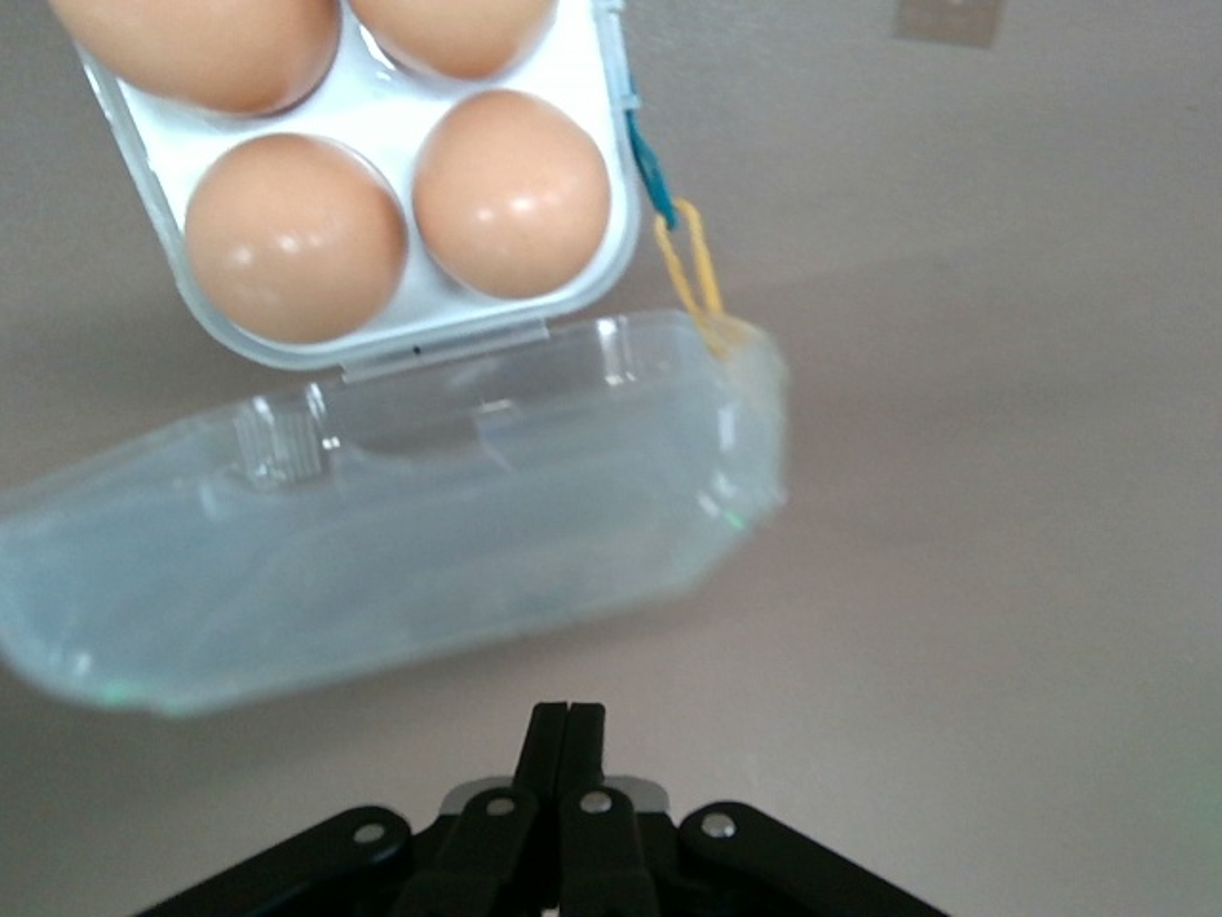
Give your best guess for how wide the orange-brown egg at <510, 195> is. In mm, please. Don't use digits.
Forty-one millimetres
